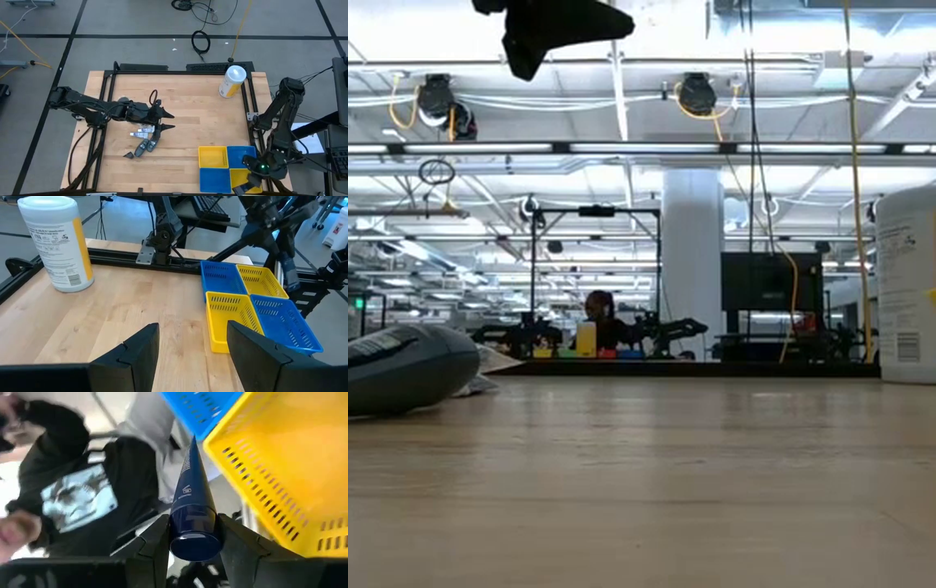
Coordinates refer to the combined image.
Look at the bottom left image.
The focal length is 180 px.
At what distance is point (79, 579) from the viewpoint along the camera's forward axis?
0.037m

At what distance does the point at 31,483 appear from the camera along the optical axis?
0.535m

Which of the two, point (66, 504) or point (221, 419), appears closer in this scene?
point (221, 419)

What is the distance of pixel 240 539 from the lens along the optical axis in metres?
0.073

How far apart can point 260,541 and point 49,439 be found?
2.181 ft

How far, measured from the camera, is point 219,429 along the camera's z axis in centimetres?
16.4

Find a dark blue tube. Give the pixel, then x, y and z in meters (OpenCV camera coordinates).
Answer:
(190, 501), at (0.009, 0.006, 0.102)

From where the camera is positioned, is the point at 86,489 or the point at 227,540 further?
the point at 86,489

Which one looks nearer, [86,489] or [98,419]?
[86,489]

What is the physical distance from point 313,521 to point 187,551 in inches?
6.36

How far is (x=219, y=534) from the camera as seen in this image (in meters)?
0.093

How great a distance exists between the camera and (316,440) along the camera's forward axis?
153mm

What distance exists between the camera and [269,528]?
0.169 metres

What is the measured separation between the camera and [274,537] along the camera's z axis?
0.552 ft

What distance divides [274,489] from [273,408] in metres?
0.080

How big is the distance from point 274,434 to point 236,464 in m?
0.048

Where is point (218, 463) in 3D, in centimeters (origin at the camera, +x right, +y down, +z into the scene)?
(4.3, -2.7, 17.5)

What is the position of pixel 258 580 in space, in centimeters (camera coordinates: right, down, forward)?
(2.9, 3.1, 6.1)
